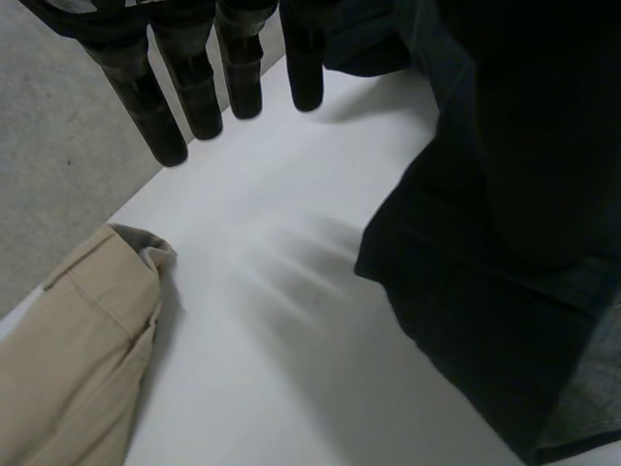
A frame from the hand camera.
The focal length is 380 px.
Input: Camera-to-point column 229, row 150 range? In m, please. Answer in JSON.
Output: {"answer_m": 0.502}
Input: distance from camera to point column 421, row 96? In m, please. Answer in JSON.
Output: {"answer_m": 0.318}
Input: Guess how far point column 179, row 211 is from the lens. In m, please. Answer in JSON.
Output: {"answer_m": 0.454}
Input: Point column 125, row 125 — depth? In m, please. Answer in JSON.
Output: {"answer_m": 0.607}
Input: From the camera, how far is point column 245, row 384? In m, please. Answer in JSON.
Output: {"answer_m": 0.207}
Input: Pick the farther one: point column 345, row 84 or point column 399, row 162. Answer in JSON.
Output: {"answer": "point column 345, row 84"}
